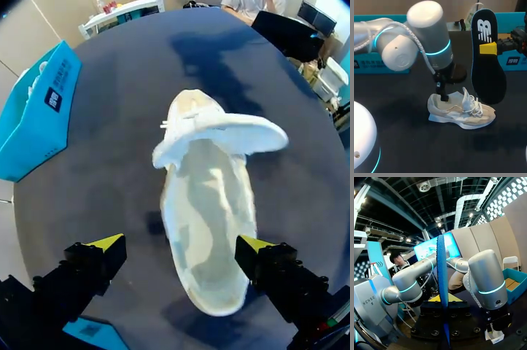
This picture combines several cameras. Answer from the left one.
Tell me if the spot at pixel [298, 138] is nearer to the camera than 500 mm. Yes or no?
Yes.
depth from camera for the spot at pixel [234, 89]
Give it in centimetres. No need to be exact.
It's roughly 26 cm from the lens.
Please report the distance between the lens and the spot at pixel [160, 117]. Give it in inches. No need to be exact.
Roughly 10 in.
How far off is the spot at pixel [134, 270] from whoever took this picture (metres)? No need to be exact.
Maybe 0.21 m.
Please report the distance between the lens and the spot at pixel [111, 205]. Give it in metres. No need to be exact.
Roughly 0.24 m.
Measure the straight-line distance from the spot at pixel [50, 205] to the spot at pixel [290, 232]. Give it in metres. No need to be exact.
Best guess: 0.49 m.
